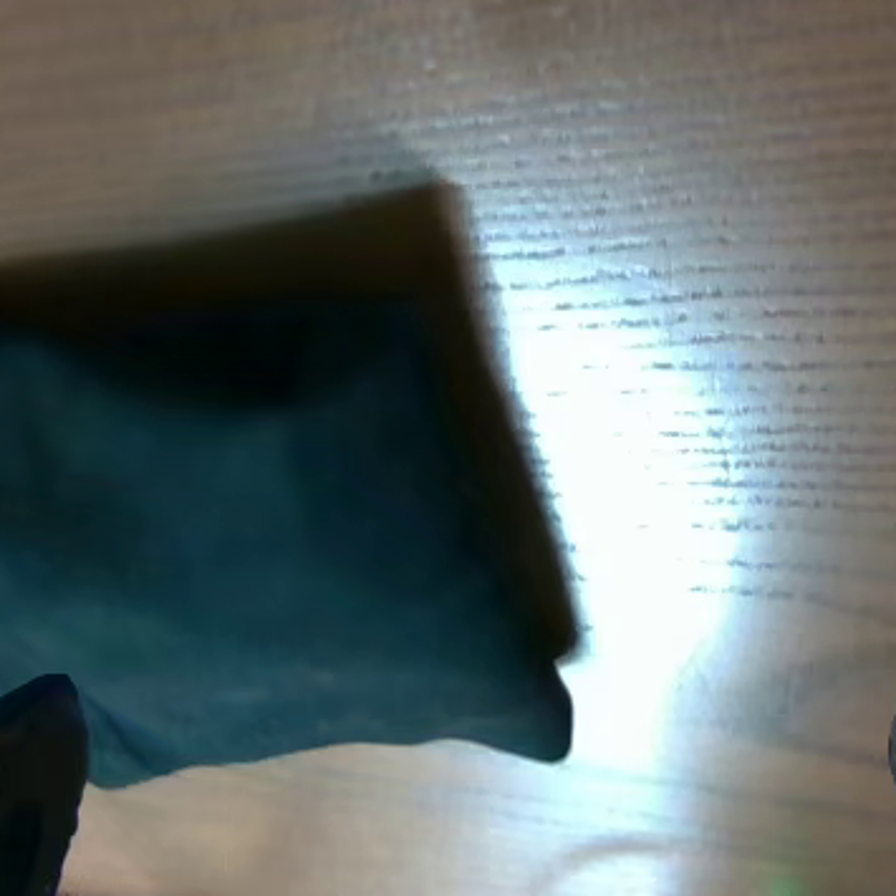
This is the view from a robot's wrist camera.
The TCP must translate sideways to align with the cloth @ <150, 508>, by 6.7 cm left.
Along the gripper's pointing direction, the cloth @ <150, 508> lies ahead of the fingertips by 7.1 cm.
